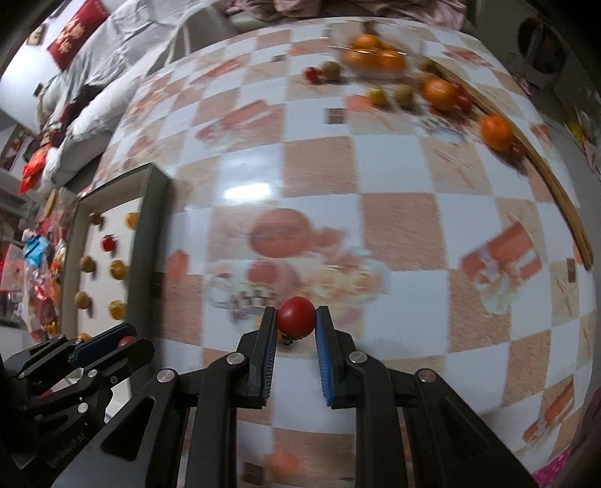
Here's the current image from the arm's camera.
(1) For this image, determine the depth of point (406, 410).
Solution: 6.2 cm
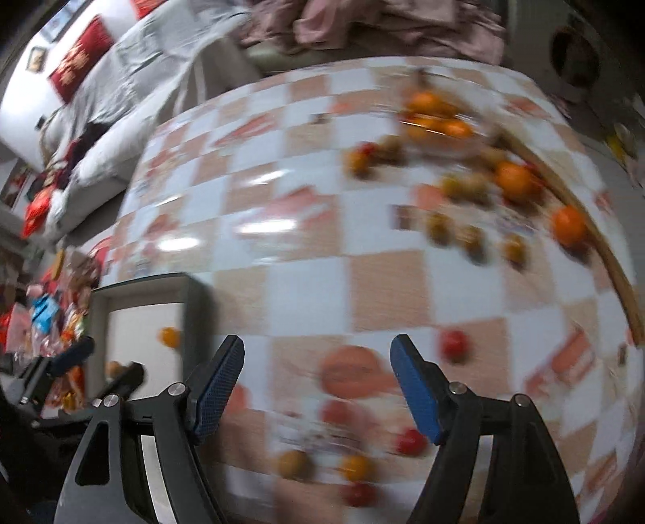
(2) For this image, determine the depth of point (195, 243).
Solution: 25.3 cm
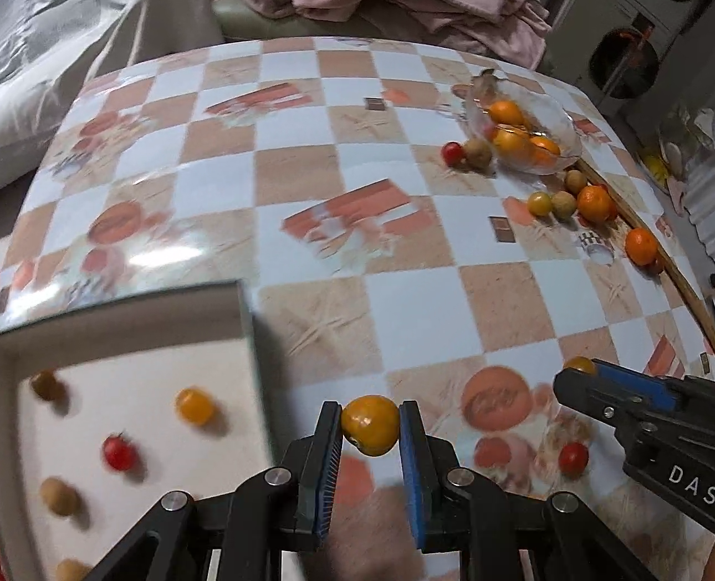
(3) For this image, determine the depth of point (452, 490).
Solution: 6.9 cm
